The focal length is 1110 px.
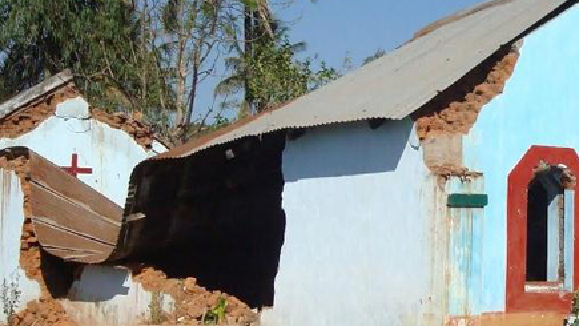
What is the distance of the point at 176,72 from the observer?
1053 inches

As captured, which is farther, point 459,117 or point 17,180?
point 17,180

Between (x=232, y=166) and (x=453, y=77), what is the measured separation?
4.18 meters

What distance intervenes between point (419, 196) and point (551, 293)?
1.91 m

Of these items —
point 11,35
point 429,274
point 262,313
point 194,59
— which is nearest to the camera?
point 429,274

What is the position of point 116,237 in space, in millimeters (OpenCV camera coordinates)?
(-2291, 994, 14962)

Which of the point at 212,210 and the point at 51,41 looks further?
the point at 51,41

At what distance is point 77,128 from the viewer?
2026 cm

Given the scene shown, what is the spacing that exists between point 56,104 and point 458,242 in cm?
1070

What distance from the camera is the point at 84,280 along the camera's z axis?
15.3 meters

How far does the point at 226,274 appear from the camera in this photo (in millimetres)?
15415

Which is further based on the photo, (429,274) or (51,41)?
(51,41)

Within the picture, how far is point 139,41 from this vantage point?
3086 centimetres

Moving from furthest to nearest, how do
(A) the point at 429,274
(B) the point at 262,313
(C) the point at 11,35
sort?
(C) the point at 11,35 → (B) the point at 262,313 → (A) the point at 429,274

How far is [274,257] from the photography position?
14847 millimetres

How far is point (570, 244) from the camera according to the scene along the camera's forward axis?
483 inches

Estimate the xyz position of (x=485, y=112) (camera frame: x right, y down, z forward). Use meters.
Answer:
(2.08, -0.54, 11.75)

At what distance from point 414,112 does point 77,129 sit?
33.6ft

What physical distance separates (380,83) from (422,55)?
1128 mm

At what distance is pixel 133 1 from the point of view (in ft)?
97.8

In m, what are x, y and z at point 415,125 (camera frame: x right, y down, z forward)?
(1.30, -0.38, 11.44)

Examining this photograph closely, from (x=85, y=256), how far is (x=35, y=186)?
1.19 metres

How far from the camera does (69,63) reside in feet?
106
